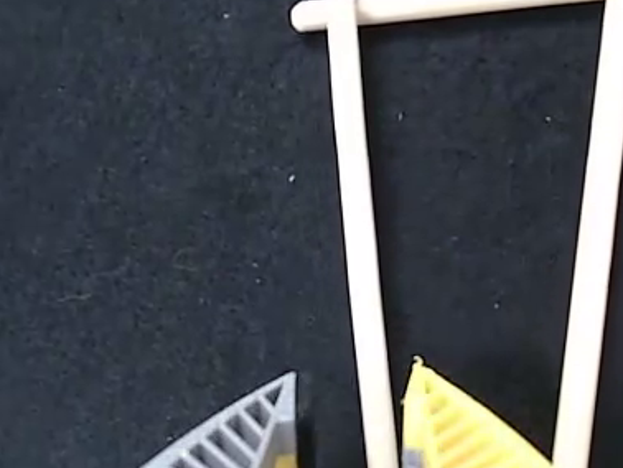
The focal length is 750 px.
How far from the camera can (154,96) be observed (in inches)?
6.28

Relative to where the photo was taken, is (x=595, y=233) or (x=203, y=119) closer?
(x=595, y=233)

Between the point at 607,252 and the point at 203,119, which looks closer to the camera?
the point at 607,252

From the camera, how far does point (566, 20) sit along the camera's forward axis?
14.6 cm

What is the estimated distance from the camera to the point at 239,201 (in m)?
0.151

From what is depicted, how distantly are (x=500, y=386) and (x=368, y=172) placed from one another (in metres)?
0.047

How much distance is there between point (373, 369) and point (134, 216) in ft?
0.191

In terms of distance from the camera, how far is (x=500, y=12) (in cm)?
14.9

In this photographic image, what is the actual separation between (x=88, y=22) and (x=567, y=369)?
0.397 ft

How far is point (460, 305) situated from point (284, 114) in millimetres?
52

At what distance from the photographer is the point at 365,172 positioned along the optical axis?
0.474 feet

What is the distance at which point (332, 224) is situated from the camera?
0.147m

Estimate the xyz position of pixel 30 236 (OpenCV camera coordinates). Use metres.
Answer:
(-0.058, 0.001, 0.158)

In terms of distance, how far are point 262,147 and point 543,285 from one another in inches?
2.41

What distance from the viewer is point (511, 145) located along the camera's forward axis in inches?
5.65

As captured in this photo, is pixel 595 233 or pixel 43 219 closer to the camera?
pixel 595 233

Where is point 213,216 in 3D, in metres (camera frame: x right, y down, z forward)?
(-0.020, -0.003, 0.152)

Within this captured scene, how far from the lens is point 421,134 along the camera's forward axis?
5.80 inches

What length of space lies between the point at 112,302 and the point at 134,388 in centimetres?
1.8

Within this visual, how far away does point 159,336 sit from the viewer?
14.9 centimetres

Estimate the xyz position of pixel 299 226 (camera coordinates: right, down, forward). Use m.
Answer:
(-0.002, -0.001, 0.148)
